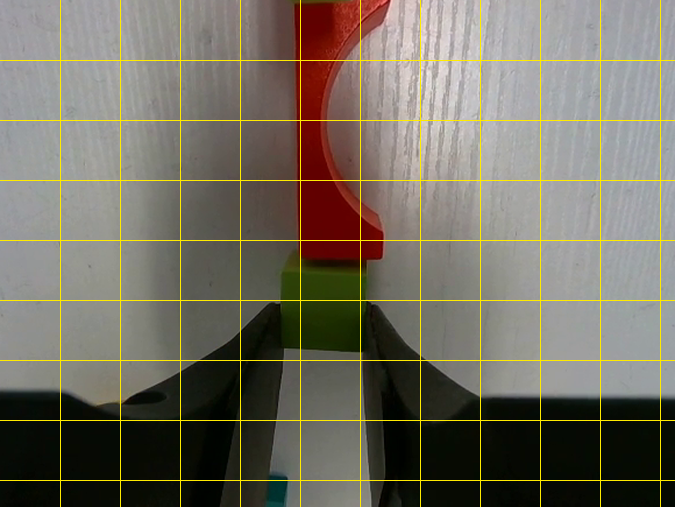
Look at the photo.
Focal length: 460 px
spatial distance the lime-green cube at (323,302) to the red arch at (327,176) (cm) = 3.6
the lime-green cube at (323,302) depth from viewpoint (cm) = 13.3
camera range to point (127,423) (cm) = 4.3
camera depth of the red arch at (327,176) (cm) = 12.7
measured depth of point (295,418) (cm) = 17.8
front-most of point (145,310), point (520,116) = point (520,116)
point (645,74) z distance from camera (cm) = 13.9
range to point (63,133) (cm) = 14.9
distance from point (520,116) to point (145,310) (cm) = 14.5
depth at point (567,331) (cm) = 16.4
